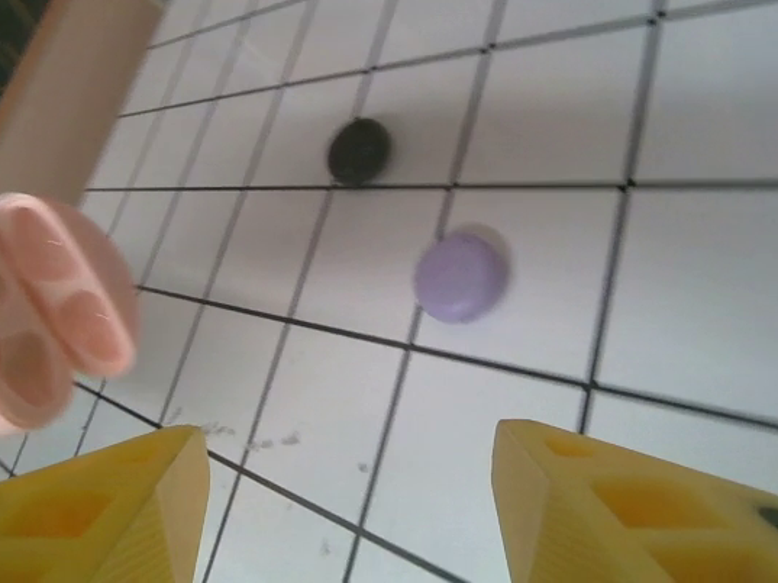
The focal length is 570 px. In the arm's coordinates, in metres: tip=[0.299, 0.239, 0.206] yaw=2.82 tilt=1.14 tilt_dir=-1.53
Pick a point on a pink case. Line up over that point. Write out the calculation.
Pink case: at (16, 300)
Spot straight below the gripper: (647, 530)
Offset right in the image ≈ -0.067 m
Offset up in the image ≈ 0.036 m
Image right, in the arm's axes = (cos(yaw), sin(yaw)) = (cos(2.82), sin(2.82)) = (-0.949, 0.316)
Image up, in the arm's axes = (-sin(yaw), cos(yaw)) = (-0.316, -0.949)
Move = offset right × image right + offset up × image up = -0.067 × (-0.949, 0.316) + 0.036 × (-0.316, -0.949) = (0.052, -0.055) m
Target = tip + move = (0.299, 0.239) + (0.052, -0.055) = (0.351, 0.184) m
Distance to move = √(0.052² + (-0.055)²) = 0.076 m
Lined up before moving (within 0.02 m)? 0.076 ≥ 0.02, so no
